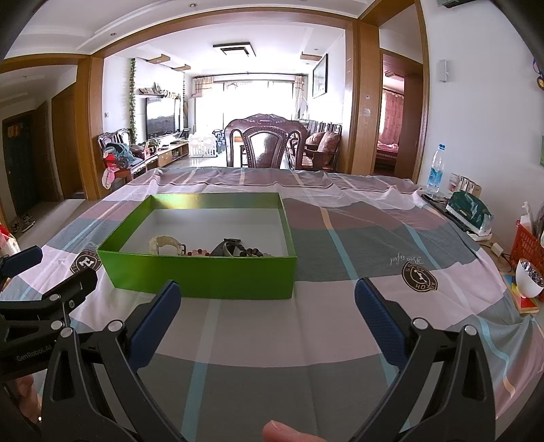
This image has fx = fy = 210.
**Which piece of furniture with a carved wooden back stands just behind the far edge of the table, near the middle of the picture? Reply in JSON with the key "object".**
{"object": "chair"}

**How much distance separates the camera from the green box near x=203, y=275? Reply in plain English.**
Estimated at 9.5 inches.

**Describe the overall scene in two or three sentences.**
A large table covered with a striped cloth fills the foreground, with an open-topped container holding a few small items on it and black gripper parts at the edges of the view. Behind it, a wooden-framed opening leads to a bright living area with a television, seating and a big window. More household items are gathered along the right side of the table.

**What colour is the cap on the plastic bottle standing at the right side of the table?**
Blue

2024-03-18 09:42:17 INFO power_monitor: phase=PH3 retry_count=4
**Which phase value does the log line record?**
PH3

